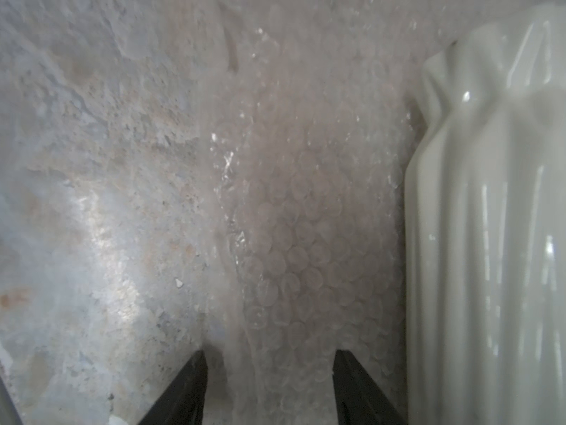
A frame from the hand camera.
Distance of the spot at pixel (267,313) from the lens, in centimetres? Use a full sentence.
The estimated depth of the spot at pixel (267,313) from the camera is 10.3 centimetres.
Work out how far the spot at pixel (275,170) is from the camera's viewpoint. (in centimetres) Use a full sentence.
The spot at pixel (275,170) appears at a camera distance of 10.8 centimetres.
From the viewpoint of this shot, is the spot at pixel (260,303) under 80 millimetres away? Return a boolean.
False
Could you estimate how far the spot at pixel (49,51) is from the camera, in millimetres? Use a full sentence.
Measured from the camera, the spot at pixel (49,51) is 83 millimetres away.
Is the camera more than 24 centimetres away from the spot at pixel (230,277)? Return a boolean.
False
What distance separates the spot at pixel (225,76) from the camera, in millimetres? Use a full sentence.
The distance between the lens and the spot at pixel (225,76) is 102 millimetres.
